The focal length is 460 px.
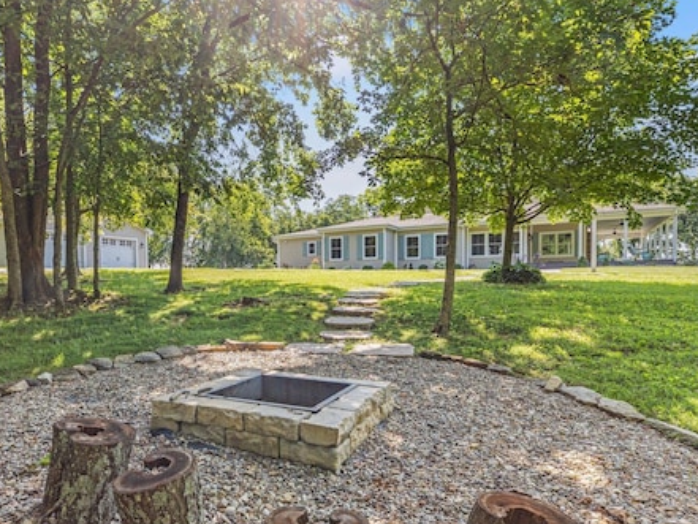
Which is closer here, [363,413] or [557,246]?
[363,413]

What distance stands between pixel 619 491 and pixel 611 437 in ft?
2.98

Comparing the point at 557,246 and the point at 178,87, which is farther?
the point at 557,246

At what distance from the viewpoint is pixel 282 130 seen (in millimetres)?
10480

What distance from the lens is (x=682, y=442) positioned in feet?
12.3

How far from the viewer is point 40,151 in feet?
24.4

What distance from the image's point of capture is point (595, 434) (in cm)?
374

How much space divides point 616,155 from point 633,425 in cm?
674

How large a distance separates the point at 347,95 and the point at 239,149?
8.60 ft

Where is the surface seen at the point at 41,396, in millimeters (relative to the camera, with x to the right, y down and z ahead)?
(-2777, 1217, 3820)

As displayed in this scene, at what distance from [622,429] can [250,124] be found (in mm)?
8552

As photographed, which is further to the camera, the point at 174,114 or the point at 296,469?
the point at 174,114

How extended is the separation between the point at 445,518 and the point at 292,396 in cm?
170

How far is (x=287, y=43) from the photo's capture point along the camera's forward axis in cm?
854

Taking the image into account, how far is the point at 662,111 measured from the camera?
9.55m

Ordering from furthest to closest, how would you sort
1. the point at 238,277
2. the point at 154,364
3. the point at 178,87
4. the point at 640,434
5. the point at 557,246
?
the point at 557,246
the point at 238,277
the point at 178,87
the point at 154,364
the point at 640,434

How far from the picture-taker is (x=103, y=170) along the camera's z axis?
8007mm

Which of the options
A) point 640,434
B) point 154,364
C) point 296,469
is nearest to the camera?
point 296,469

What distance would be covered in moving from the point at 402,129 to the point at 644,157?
489 centimetres

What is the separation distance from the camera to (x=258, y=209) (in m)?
13.6

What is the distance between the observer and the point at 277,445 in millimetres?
2919

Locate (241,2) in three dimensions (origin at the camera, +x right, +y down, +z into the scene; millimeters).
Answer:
(-1883, -4436, 7888)

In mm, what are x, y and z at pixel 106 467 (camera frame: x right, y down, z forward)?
(-1174, 996, 2077)
